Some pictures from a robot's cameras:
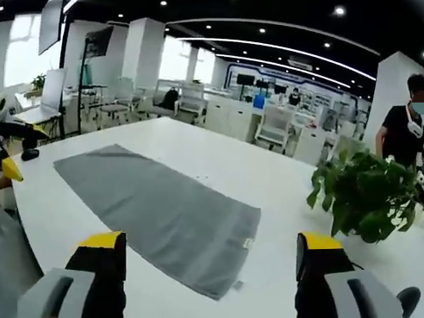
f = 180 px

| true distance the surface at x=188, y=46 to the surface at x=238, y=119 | 4.4 metres |
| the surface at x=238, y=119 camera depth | 2.8 metres |
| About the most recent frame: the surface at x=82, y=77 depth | 1.5 metres |
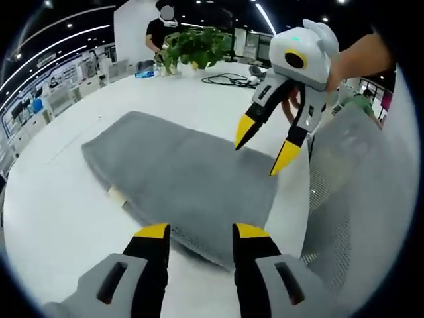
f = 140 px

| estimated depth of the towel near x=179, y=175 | 0.2 metres |
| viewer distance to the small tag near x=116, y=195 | 0.2 metres |
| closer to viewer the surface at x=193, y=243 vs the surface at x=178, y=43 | The surface at x=193, y=243 |
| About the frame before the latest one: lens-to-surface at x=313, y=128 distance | 2.4 metres |
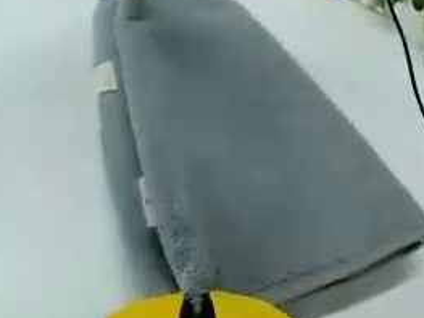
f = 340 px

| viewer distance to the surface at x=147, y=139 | 0.2 metres |
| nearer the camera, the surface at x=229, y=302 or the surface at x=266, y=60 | The surface at x=229, y=302 |
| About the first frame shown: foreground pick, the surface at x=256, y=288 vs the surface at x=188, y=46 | The surface at x=256, y=288 |
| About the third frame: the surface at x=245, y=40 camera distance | 0.3 metres |
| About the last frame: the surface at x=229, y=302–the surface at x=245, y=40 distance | 0.3 metres |
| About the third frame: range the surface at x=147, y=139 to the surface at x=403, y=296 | 0.2 metres |
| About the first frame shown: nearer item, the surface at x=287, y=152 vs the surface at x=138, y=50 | The surface at x=287, y=152 |
